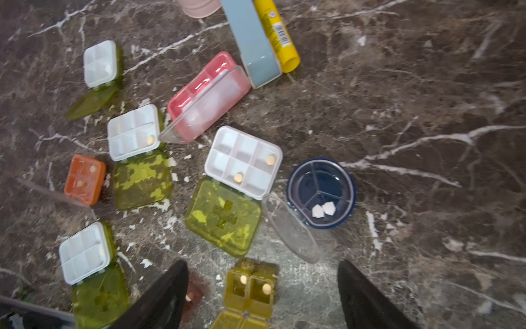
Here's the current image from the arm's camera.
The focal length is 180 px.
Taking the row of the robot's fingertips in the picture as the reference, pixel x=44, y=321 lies below it.
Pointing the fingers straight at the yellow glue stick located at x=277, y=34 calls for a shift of 18 mm right and 120 mm up.
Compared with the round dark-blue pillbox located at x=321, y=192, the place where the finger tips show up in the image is lower.
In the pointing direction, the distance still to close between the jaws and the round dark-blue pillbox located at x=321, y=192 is 111 mm.
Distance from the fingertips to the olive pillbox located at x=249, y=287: 144 mm.
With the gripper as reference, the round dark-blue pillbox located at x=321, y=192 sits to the right.
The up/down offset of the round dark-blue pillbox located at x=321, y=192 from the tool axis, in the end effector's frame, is 31 mm down.
